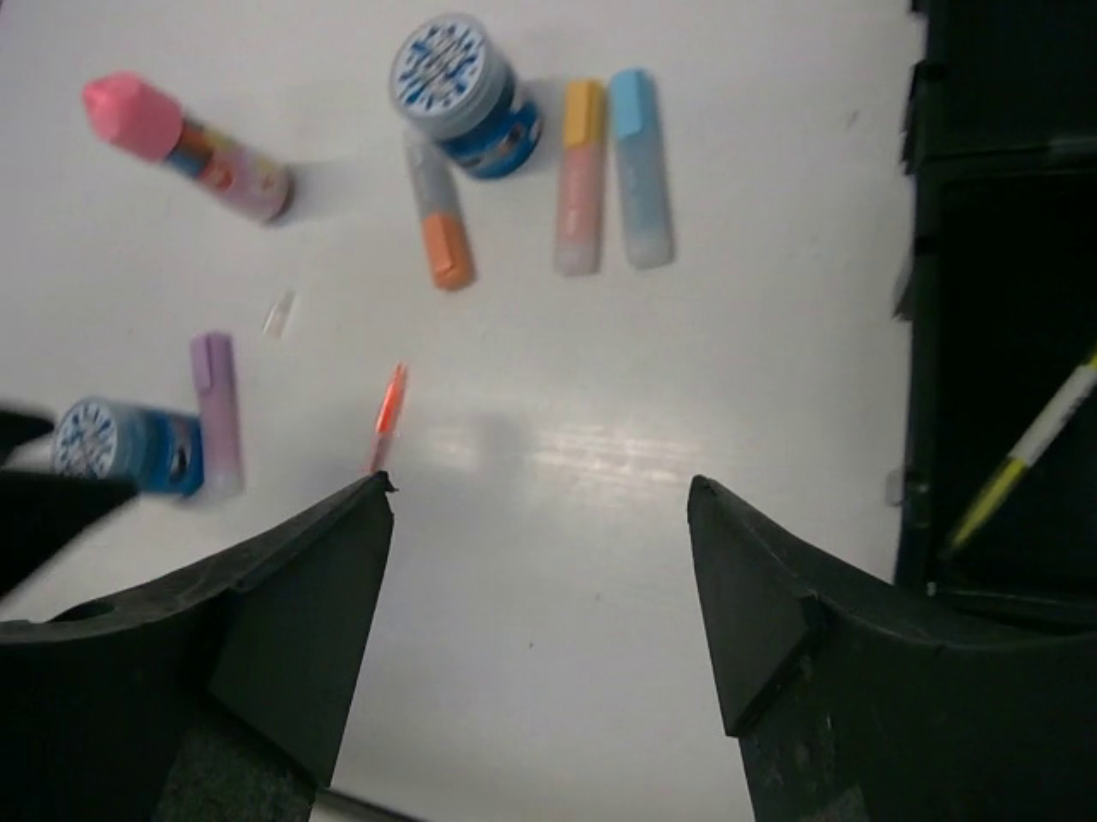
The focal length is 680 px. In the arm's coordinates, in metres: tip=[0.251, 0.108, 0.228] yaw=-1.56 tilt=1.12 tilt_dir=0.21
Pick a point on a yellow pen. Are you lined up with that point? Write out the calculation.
Yellow pen: pixel (1029, 449)
Spot straight below the gripper: (713, 524)
Offset right in the picture ~ 0.136 m
Offset up in the picture ~ 0.029 m
Picture right, in the arm's axes = (cos(yaw), sin(yaw)) = (cos(-1.56), sin(-1.56)) = (0.011, -1.000)
Picture up, in the arm's axes = (-sin(yaw), cos(yaw)) = (1.000, 0.011)
Move = offset right * picture right + offset up * picture up = 0.136 * (0.011, -1.000) + 0.029 * (1.000, 0.011) = (0.030, -0.136) m
Target = tip + move = (0.251, 0.108) + (0.030, -0.136) = (0.281, -0.028) m
Length of the move = sqrt(0.030**2 + (-0.136)**2) = 0.139 m
Lined up (within 0.02 m)? 0.139 >= 0.02, so no
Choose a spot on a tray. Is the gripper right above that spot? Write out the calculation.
Tray: pixel (1003, 257)
Spot straight below the gripper: (713, 524)
Offset right in the picture ~ 0.139 m
Offset up in the picture ~ 0.119 m
Picture right, in the arm's axes = (cos(yaw), sin(yaw)) = (cos(-1.56), sin(-1.56)) = (0.011, -1.000)
Picture up, in the arm's axes = (-sin(yaw), cos(yaw)) = (1.000, 0.011)
Move = offset right * picture right + offset up * picture up = 0.139 * (0.011, -1.000) + 0.119 * (1.000, 0.011) = (0.121, -0.138) m
Target = tip + move = (0.251, 0.108) + (0.121, -0.138) = (0.372, -0.030) m
Length of the move = sqrt(0.121**2 + (-0.138)**2) = 0.184 m
Lined up (within 0.02 m)? 0.184 >= 0.02, so no
